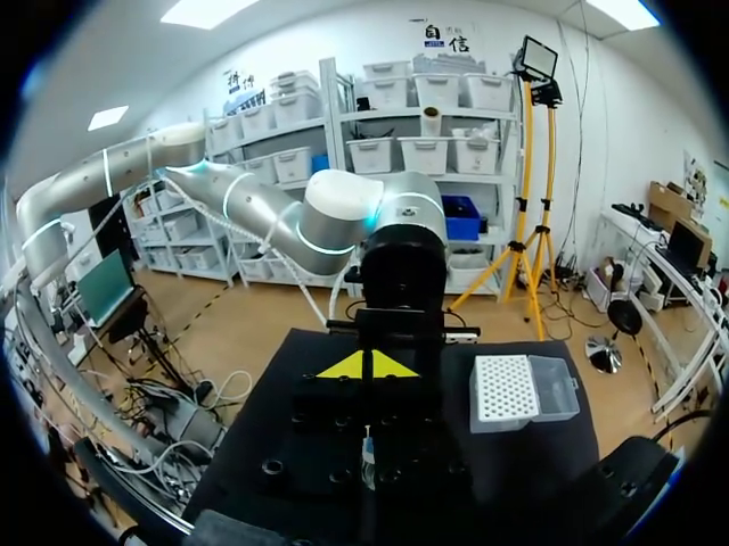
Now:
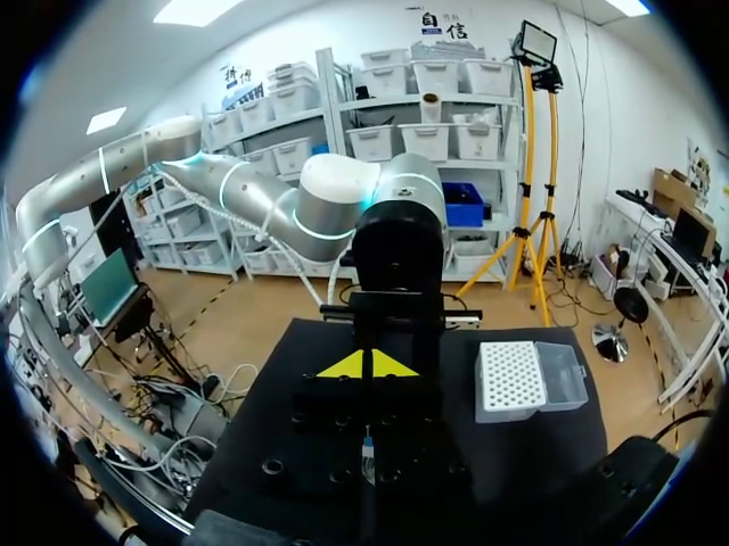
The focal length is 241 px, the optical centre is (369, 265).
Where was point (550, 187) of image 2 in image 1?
[546, 201]
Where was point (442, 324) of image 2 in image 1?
[443, 340]
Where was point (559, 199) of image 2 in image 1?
[555, 213]
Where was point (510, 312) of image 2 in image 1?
[505, 325]
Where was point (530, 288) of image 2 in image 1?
[524, 301]
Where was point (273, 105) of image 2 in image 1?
[275, 113]
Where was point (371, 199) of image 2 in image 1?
[375, 217]
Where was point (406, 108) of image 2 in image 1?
[406, 121]
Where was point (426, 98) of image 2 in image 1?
[427, 112]
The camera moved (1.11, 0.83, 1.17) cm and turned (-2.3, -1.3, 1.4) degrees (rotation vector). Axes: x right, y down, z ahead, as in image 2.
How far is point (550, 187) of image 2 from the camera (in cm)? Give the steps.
In image 1: (546, 201)
Lens distortion: too large to triangulate
Depth ≈ 120.5 cm
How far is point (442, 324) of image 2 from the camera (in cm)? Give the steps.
In image 1: (443, 340)
Lens distortion: small
With the camera's turn undone = (443, 340) rotated by (2.3, 1.3, -1.4) degrees = (450, 328)
Shift in x = 450 - 442 = 8 px, too small to triangulate
Depth ≈ 17.9 cm
